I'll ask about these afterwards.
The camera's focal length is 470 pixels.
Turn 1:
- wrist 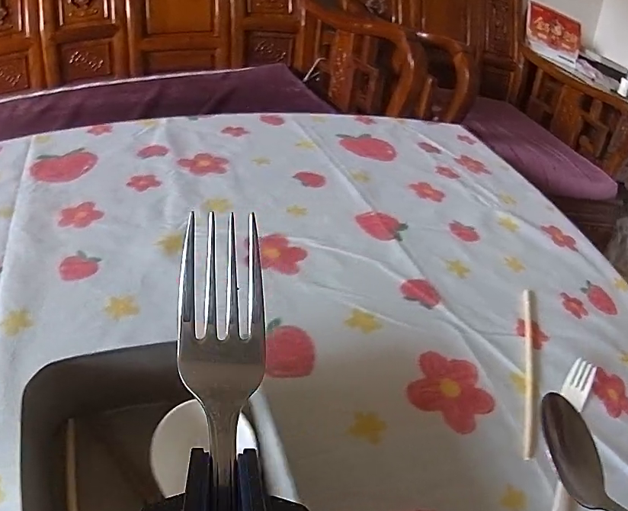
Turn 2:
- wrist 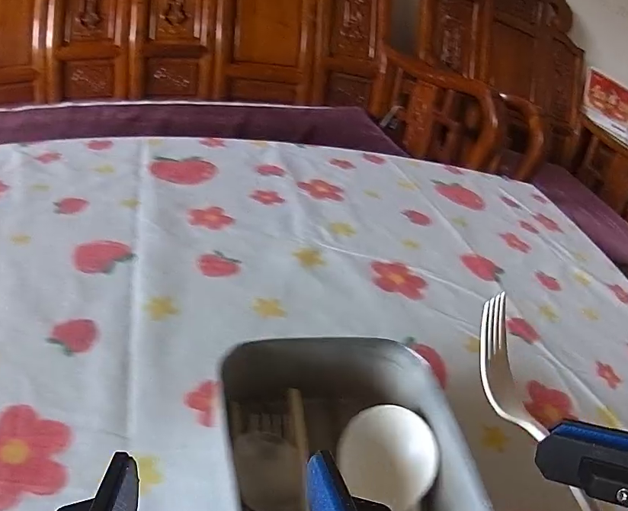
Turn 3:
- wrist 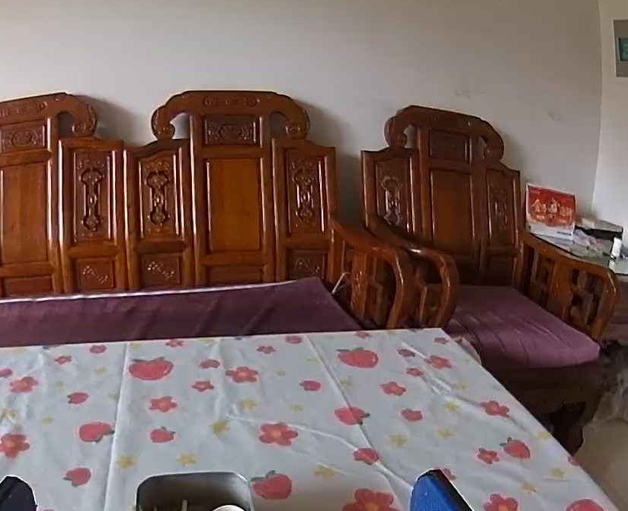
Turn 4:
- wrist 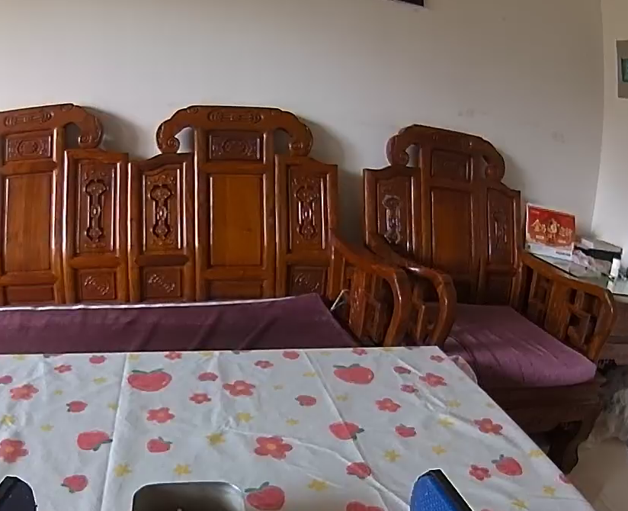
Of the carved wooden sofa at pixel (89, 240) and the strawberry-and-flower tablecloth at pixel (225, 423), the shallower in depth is the strawberry-and-flower tablecloth.
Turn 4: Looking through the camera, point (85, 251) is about 141.0 centimeters away.
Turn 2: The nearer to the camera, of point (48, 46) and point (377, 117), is point (48, 46).
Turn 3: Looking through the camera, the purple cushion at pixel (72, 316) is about 119.3 centimeters away.
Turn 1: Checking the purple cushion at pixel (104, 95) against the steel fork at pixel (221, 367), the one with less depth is the steel fork.
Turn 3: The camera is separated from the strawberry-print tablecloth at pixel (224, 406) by 67.5 centimeters.
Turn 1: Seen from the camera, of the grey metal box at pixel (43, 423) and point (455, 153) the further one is point (455, 153).
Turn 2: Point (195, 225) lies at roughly 43.1 centimeters from the camera.
